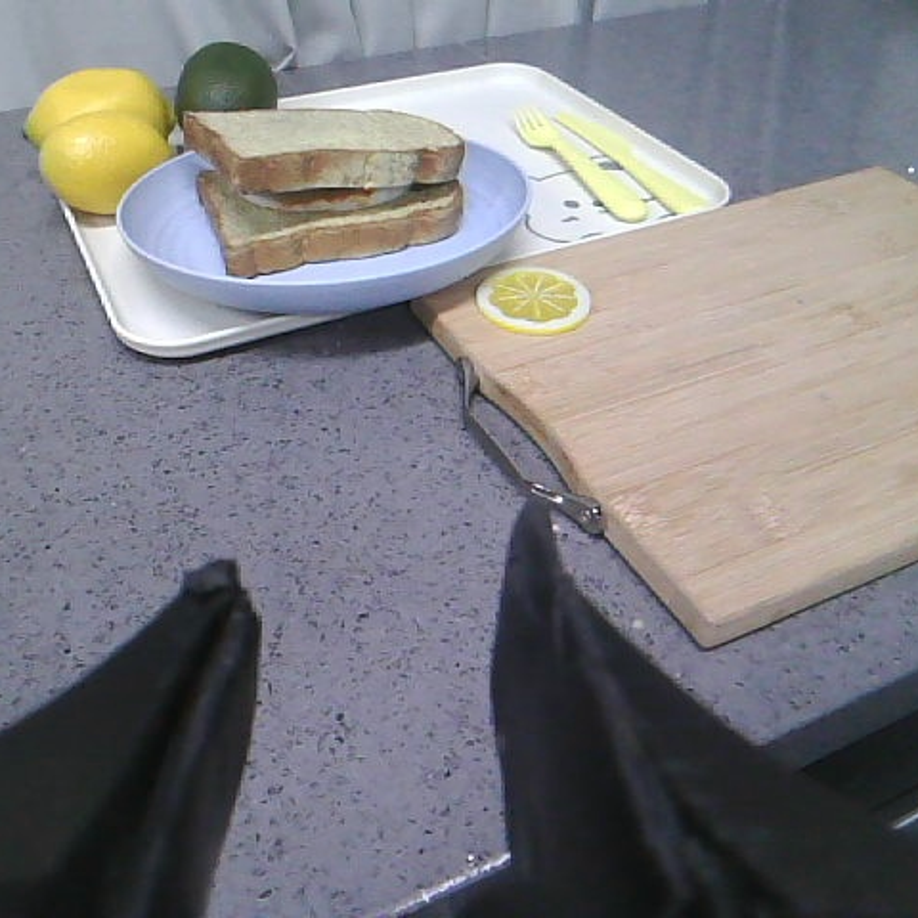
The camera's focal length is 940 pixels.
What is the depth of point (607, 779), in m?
0.085
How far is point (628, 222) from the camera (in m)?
0.564
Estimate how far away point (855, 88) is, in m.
0.734
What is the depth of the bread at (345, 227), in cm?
50.7
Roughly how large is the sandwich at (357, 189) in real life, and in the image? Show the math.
Real size ≈ 14.8 cm
Opposite edges: (199, 194), (459, 186)
Size in the image = sqrt((459 - 199)^2 + (194 - 186)^2) = 260 px
